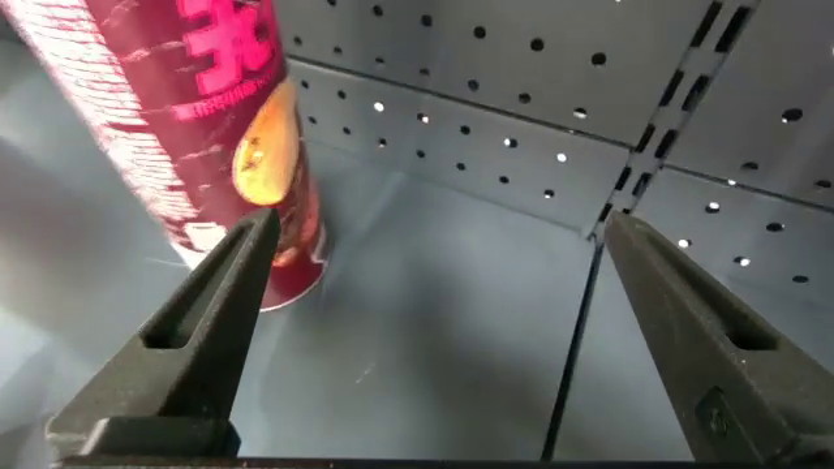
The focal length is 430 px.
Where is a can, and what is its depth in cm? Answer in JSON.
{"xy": [166, 67], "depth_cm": 10.5}
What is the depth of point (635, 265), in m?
0.105
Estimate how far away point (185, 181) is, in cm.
13.3
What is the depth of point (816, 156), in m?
0.158
